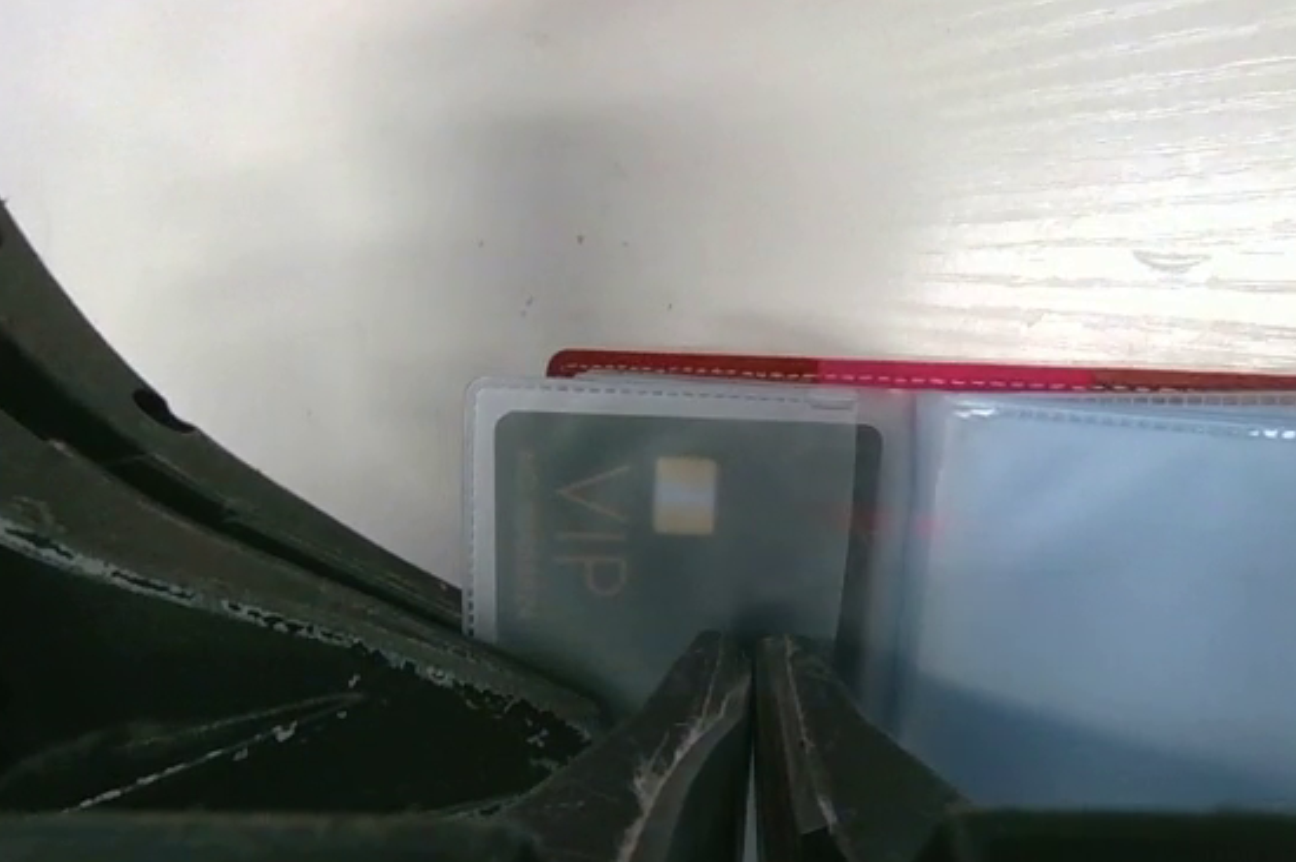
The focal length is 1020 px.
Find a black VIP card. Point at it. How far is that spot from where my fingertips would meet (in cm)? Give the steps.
Where the fingertips would meet: at (750, 660), depth: about 14.9 cm
Black VIP card: at (675, 516), depth: about 14.9 cm
Forward = object depth - fingertip depth = 14.9 - 14.9 = 0.0 cm
Right of the fingertips: about -1.1 cm
Down from the fingertips: about -2.1 cm
Straight-line distance = sqrt(forward^2 + right^2 + down^2) = sqrt(0.0^2 + (-1.1)^2 + (-2.1)^2) = 2.4 cm
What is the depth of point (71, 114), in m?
0.311
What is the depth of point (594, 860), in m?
0.068
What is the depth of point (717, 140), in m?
0.173
